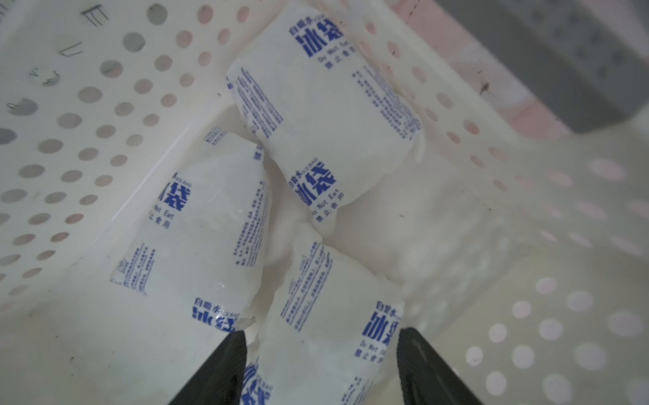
**Question:** distance the surface at (328,299) and the surface at (371,281)
Answer in millimetres.
**Answer:** About 24 mm

**Question:** Depth to the surface at (371,281), please. Answer in millimetres.
**Answer:** About 120 mm

**Question:** Tell me: the surface at (107,22) or the surface at (575,96), which is nearer the camera?
**Answer:** The surface at (575,96)

**Question:** How far apart are the surface at (43,318) and the surface at (107,22) in real space, point to point (millimetres)?
**Answer:** About 207 mm

**Question:** Tell me the distance from the viewpoint to the surface at (161,129). Answer in millimetres.
**Answer:** About 152 mm

